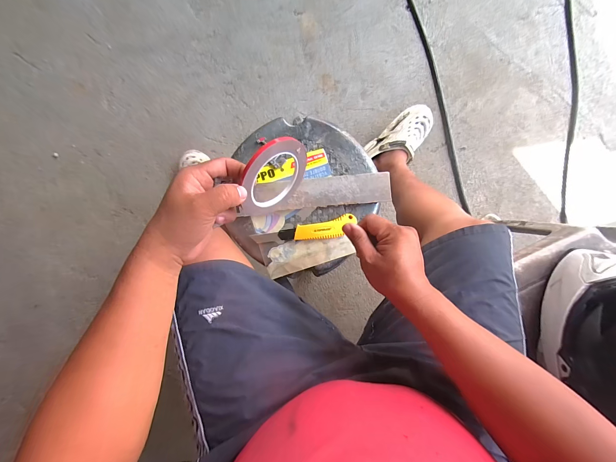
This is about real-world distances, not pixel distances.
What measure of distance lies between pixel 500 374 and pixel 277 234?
38.3 cm

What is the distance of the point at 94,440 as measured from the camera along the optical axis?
0.788 feet

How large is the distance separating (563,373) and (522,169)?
735mm

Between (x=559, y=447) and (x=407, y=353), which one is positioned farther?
(x=407, y=353)

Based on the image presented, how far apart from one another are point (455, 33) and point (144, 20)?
1.142 m

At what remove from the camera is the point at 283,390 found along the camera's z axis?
1.264 ft

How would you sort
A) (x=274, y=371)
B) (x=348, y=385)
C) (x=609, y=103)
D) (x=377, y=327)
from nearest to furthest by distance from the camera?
(x=348, y=385) < (x=274, y=371) < (x=377, y=327) < (x=609, y=103)

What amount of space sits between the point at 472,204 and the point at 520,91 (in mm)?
432

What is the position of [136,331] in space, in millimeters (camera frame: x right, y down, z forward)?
(-178, 104, 277)

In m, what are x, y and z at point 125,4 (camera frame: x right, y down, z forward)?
(-0.678, -0.845, 0.997)

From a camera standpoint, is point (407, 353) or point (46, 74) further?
point (46, 74)

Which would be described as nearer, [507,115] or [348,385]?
[348,385]

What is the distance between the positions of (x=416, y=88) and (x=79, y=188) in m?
1.276

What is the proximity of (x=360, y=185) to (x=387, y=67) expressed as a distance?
0.701m

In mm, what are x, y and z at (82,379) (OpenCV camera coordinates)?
(-209, 138, 248)

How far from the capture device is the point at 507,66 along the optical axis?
93.4 cm

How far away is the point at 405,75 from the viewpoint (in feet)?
3.136

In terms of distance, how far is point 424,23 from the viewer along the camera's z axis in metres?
0.956

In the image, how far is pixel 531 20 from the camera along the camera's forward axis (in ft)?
3.029

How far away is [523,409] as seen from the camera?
268mm

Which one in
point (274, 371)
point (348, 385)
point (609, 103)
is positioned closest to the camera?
point (348, 385)

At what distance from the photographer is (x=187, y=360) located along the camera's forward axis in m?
0.387

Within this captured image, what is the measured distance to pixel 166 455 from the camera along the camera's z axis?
2.981 ft
